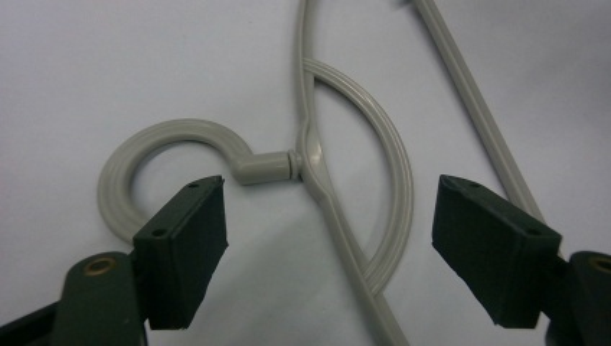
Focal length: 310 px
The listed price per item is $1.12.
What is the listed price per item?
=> The listed price is $1.12 per item.
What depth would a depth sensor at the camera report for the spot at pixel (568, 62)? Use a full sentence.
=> The distance from the camera to the spot at pixel (568, 62) comes out to 207 millimeters.
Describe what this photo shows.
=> A grey plastic clothes hanger lies on a plain, pale surface, with its curved hook on the left. Two dark gripper fingers reach in from the lower left and lower right corners.
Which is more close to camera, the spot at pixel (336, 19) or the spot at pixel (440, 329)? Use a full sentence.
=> Comparing how far the spot at pixel (336, 19) and the spot at pixel (440, 329) are from the camera, the nearer is the spot at pixel (440, 329).
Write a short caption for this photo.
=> Grey hanger between dark gripper fingers
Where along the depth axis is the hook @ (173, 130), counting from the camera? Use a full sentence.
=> The camera is separated from the hook @ (173, 130) by 152 millimeters.
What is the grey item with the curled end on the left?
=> A plastic clothes hanger
